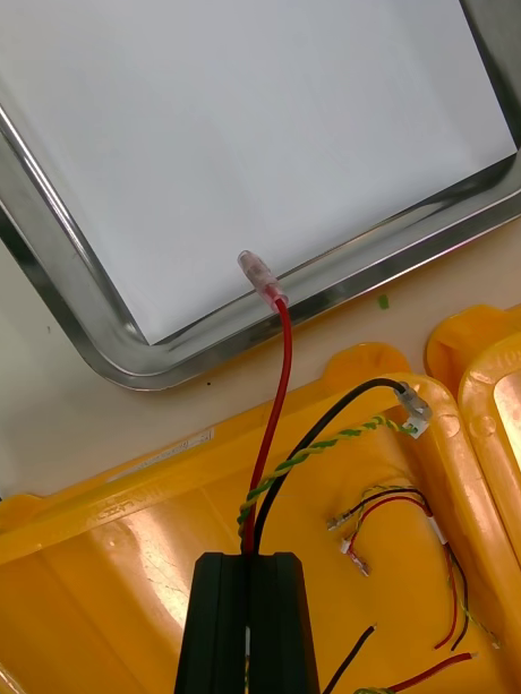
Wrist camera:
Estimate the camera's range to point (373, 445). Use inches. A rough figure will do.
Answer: 11 inches
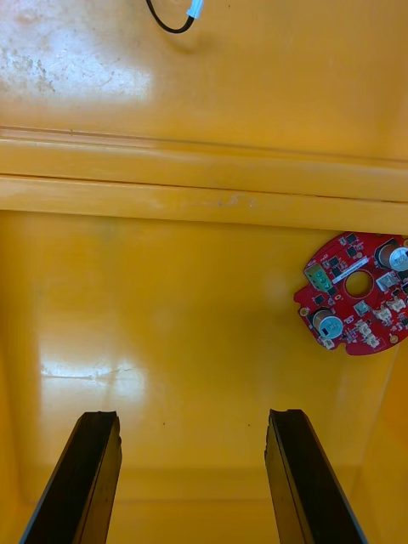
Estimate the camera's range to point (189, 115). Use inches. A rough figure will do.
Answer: 8 inches
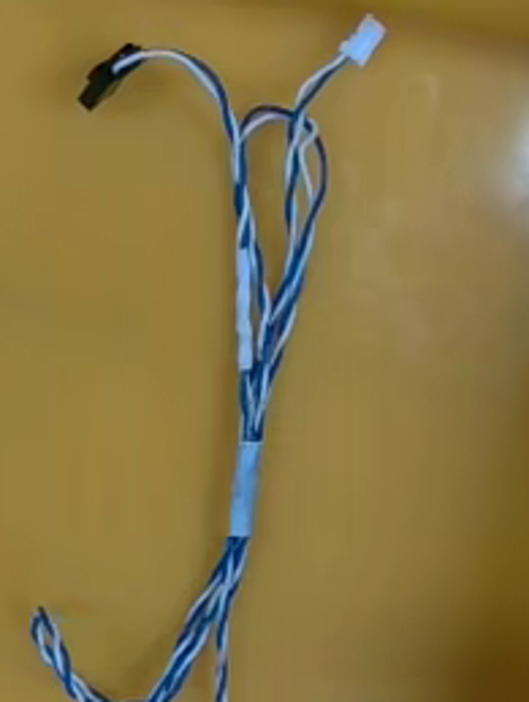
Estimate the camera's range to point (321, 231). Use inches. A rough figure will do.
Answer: 8 inches
